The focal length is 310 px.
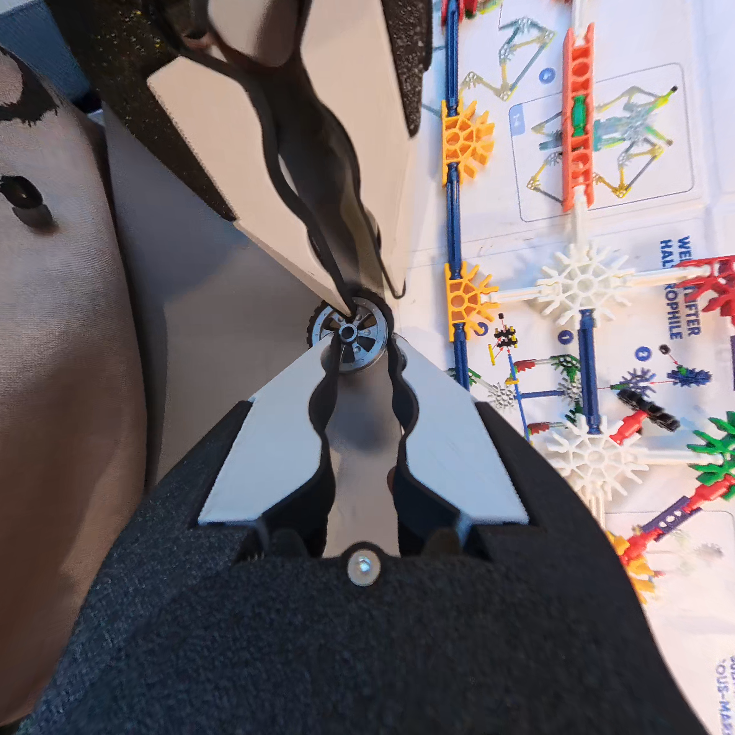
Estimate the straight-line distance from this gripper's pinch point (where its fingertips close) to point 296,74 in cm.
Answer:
14.3

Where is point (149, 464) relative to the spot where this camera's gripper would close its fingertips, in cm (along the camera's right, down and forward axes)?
(-13.1, 7.3, 3.3)

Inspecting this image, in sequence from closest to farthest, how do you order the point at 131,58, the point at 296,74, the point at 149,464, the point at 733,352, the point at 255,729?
the point at 255,729, the point at 131,58, the point at 733,352, the point at 296,74, the point at 149,464

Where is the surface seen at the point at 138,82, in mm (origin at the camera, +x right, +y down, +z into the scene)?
(-65, -80, 87)

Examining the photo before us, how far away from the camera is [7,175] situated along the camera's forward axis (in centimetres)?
13.2

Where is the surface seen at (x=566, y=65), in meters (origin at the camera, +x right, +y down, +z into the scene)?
(0.087, -0.133, 0.135)

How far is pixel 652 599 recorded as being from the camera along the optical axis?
14.3cm

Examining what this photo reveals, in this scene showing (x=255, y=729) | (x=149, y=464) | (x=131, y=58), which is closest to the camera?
(x=255, y=729)

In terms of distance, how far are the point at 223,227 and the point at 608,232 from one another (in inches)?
7.63

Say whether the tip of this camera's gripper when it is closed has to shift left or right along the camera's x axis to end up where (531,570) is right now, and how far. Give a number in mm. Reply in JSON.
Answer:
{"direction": "right", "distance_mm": 29}

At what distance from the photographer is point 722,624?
139mm

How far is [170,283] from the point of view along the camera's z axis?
0.179 m

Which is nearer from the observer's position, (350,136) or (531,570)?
(531,570)

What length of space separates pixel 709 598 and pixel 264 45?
285 mm

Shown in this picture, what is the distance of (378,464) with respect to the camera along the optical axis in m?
0.163

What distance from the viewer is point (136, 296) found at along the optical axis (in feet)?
0.601

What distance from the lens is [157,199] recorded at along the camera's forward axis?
178 mm

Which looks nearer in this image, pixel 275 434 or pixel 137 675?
pixel 137 675

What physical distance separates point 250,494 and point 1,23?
45.5cm

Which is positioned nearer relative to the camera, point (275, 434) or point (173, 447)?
point (275, 434)

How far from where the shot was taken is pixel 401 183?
0.358ft

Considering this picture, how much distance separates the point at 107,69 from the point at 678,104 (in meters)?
0.214

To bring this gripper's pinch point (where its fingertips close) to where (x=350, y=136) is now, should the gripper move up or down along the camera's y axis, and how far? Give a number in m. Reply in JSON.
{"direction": "up", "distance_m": 0.059}

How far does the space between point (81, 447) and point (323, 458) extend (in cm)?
15.4

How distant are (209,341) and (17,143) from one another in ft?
0.393

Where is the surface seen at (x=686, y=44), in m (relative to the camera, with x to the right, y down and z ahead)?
(0.136, -0.138, 0.131)

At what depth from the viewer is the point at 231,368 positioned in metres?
0.175
